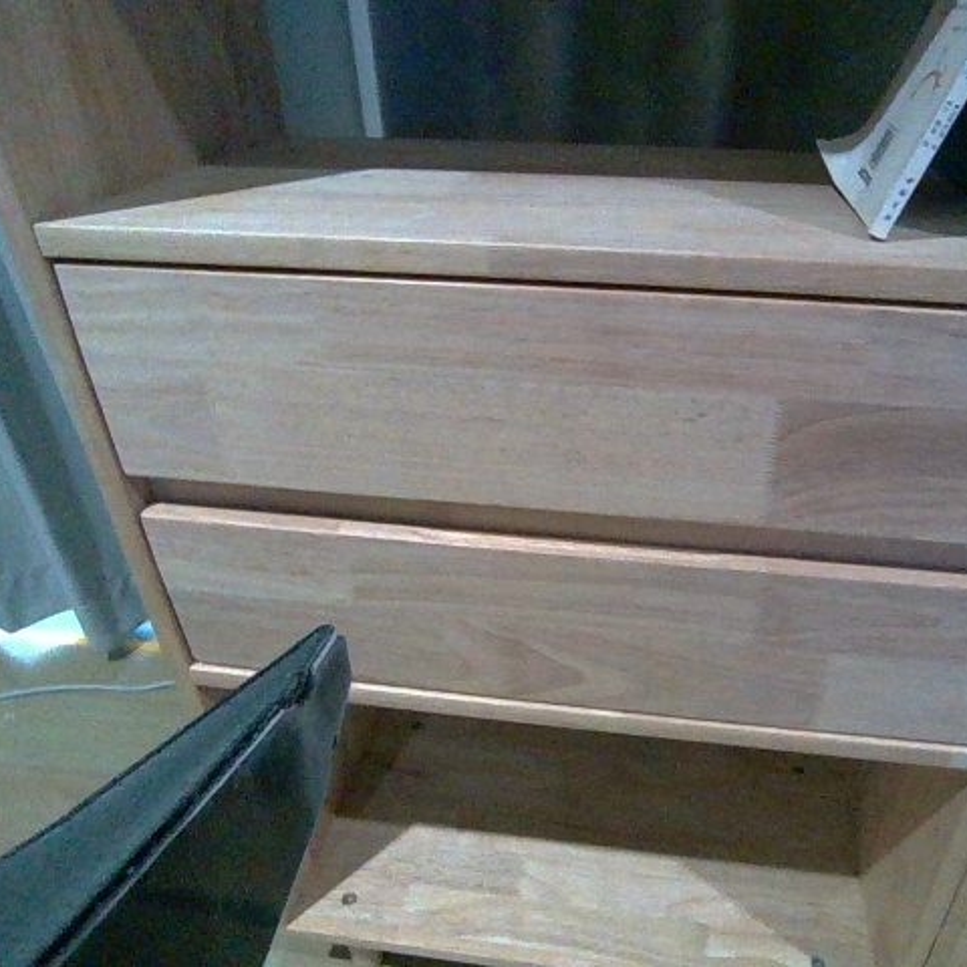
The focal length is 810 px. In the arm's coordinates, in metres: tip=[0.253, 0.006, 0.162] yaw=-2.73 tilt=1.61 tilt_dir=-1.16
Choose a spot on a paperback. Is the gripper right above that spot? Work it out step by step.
Paperback: pixel (925, 109)
Where the gripper would land: (646, 871)
Offset right in the picture ~ 0.150 m
Offset up in the picture ~ 0.346 m
Picture right, in the arm's axes = (cos(yaw), sin(yaw)) = (cos(-2.73), sin(-2.73)) = (-0.916, -0.400)
Picture up, in the arm's axes = (-sin(yaw), cos(yaw)) = (0.400, -0.916)
Move = offset right * picture right + offset up * picture up = 0.150 * (-0.916, -0.400) + 0.346 * (0.400, -0.916) = (0.001, -0.377) m
Goal = tip + move = (0.253, 0.006) + (0.001, -0.377) = (0.254, -0.371) m
Length of the move = sqrt(0.001**2 + (-0.377)**2) = 0.377 m
Lined up (within 0.02 m)? 0.377 >= 0.02, so no
